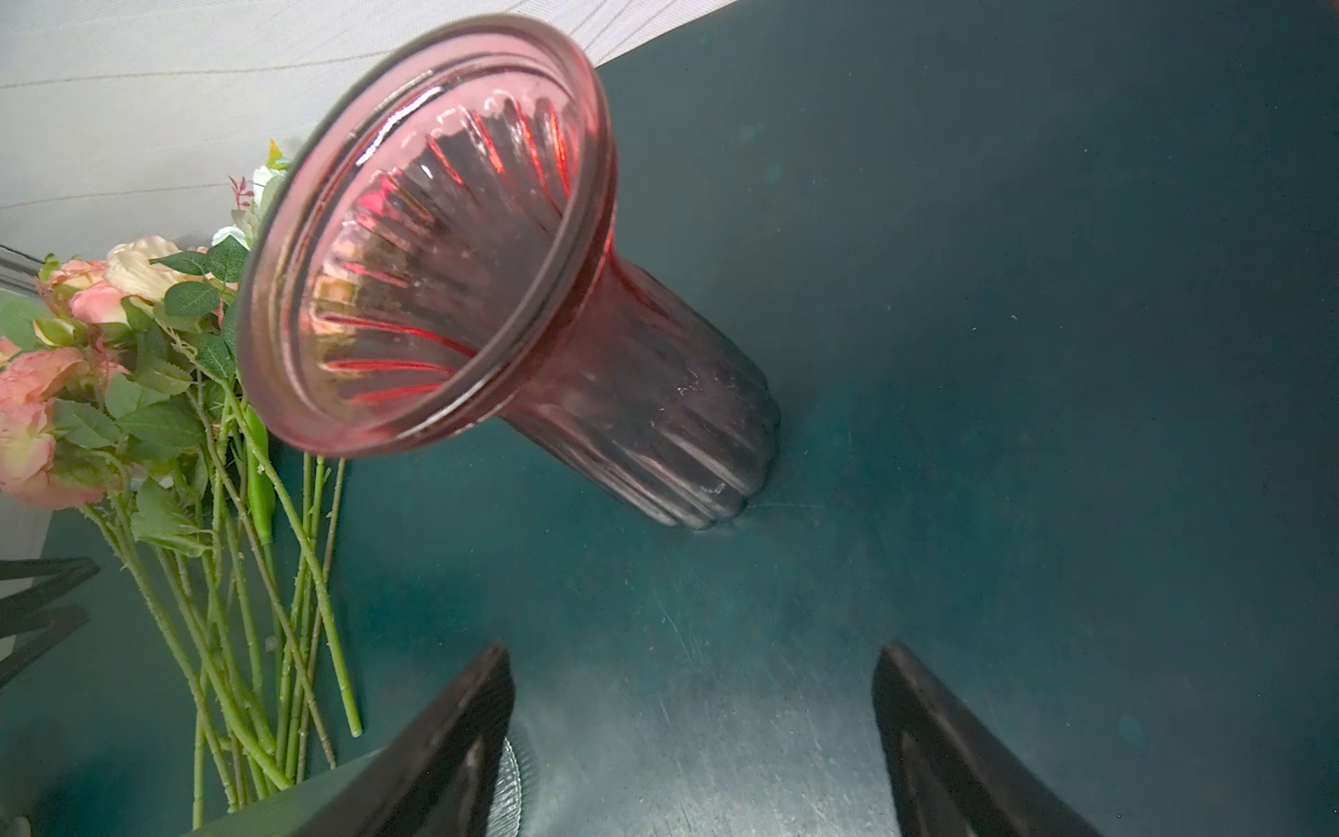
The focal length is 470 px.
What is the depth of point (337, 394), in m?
0.11
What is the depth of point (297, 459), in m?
0.43
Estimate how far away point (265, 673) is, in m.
0.37
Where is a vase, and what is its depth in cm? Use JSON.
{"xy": [434, 196], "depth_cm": 14.5}
